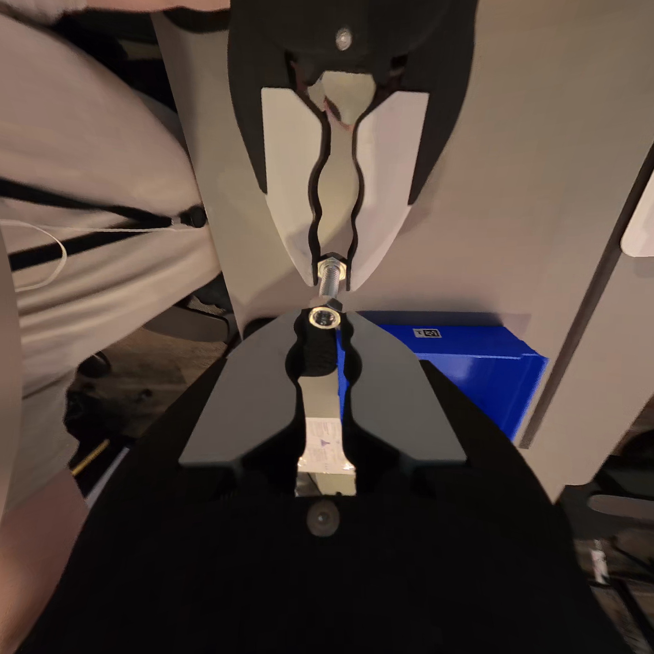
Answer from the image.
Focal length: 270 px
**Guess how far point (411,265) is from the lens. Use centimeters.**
I'd estimate 43.0 cm.

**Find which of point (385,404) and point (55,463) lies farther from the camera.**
Point (55,463) is the farther one.

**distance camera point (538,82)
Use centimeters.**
Point (538,82) sits about 30.6 cm away.

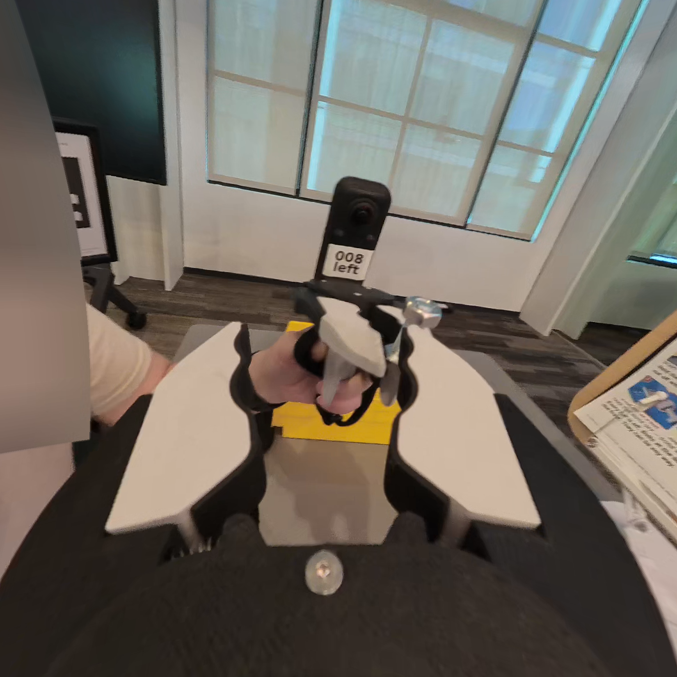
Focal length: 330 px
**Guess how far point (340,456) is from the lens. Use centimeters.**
I'd estimate 50.0 cm.

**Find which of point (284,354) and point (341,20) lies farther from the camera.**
Point (341,20) is the farther one.

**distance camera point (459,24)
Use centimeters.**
Point (459,24) sits about 236.2 cm away.

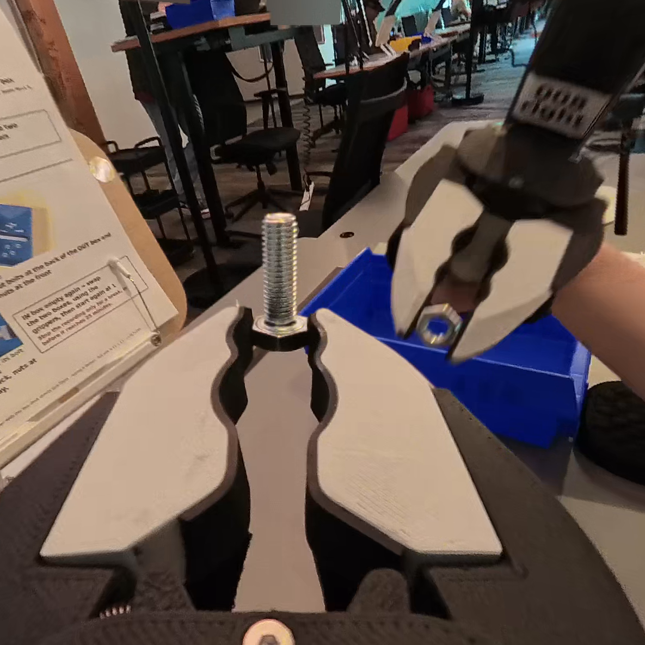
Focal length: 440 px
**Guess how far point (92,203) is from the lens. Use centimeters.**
I'd estimate 41.8 cm.

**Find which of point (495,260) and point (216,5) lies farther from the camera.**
Point (216,5) is the farther one.

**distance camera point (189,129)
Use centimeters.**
Point (189,129) sits about 252.3 cm away.

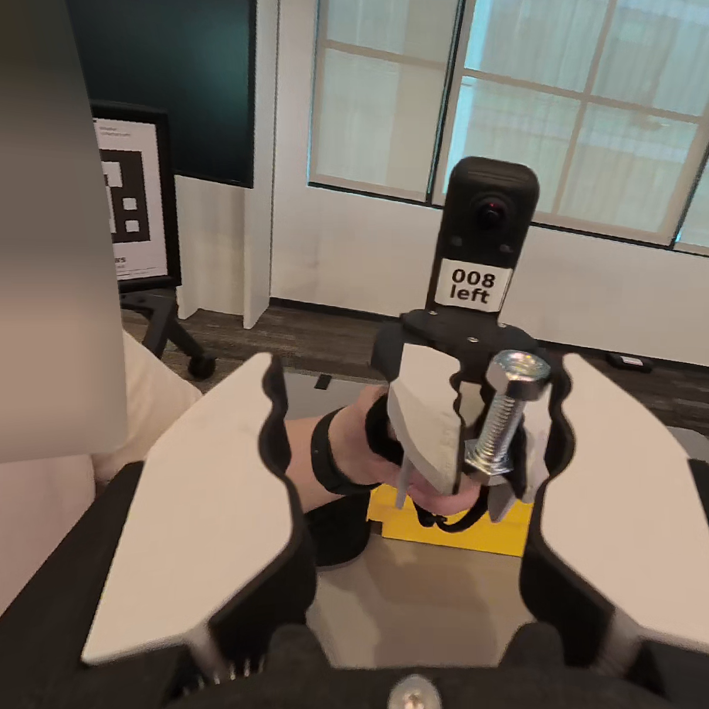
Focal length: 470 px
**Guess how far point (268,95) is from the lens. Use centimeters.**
I'd estimate 252.0 cm.

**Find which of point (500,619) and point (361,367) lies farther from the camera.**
Point (361,367) is the farther one.

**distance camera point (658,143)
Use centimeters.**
Point (658,143) sits about 252.0 cm away.

